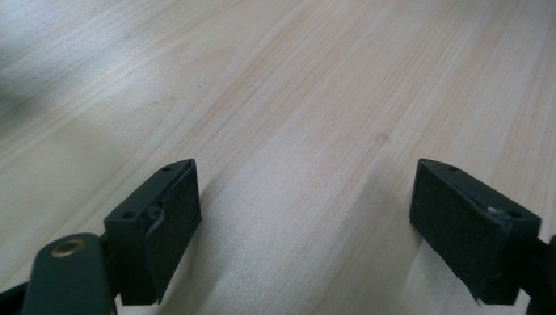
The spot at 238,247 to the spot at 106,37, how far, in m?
Approximately 0.134 m.
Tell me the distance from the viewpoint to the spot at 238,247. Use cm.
Around 10.0 cm.
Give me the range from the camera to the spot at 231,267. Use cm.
The camera is 9.7 cm from the spot at 231,267.
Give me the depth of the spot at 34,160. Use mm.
Its depth is about 115 mm.
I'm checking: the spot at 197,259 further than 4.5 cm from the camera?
yes
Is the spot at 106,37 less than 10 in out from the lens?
yes
